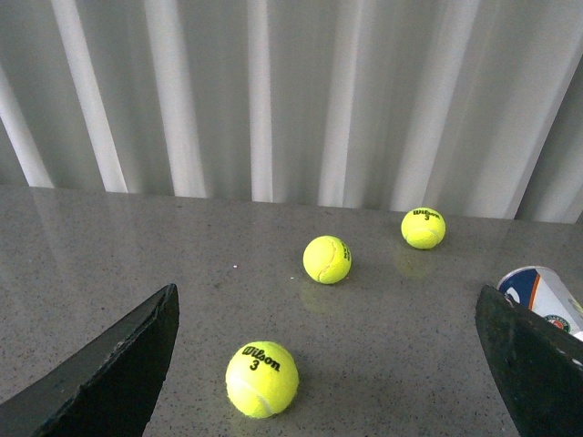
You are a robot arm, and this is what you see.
Depth reading at the yellow ball near (260, 379)?
Options: 0.102 m | 0.180 m | 0.320 m | 0.057 m
=> 0.320 m
please estimate depth for the can near (542, 295)
Options: 0.519 m | 0.354 m
=> 0.354 m
Estimate the distance between the camera and pixel (72, 201).
Options: 0.183 m | 0.686 m | 0.284 m | 0.441 m
=> 0.686 m
